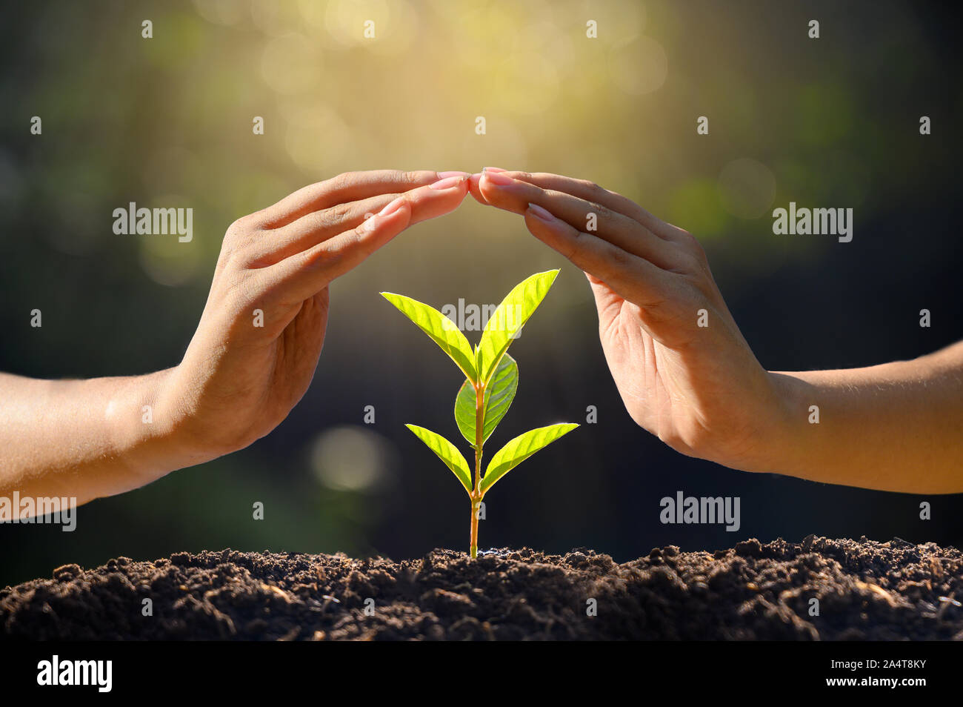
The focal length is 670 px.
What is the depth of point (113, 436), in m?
0.43
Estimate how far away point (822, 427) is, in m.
0.42
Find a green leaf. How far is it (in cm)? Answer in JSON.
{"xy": [510, 321], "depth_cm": 37.3}
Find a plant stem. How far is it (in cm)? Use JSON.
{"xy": [478, 469], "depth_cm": 39.0}
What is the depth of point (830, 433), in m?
0.43
